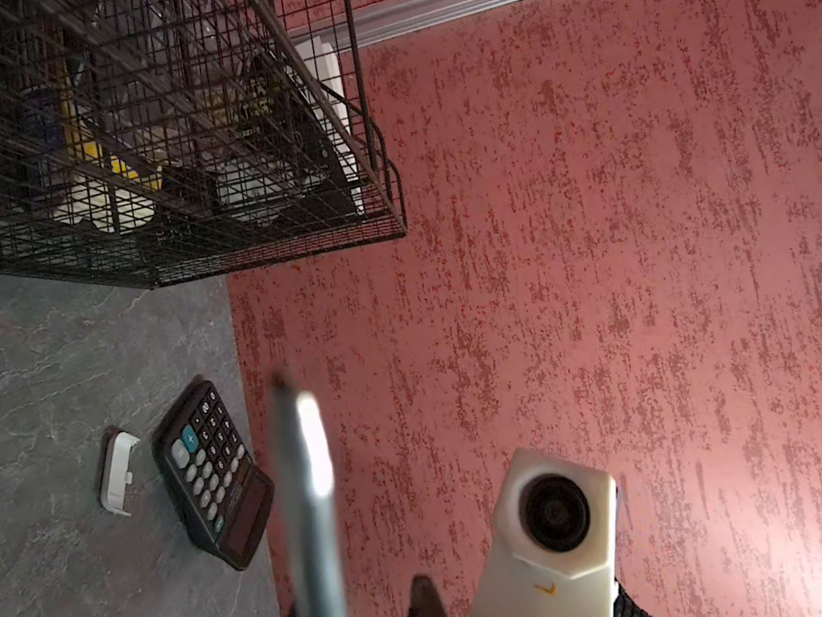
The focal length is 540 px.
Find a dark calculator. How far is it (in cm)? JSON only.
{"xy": [221, 490], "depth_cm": 53.0}
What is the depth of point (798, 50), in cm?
64.0
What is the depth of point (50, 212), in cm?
36.0
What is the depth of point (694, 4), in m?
0.660
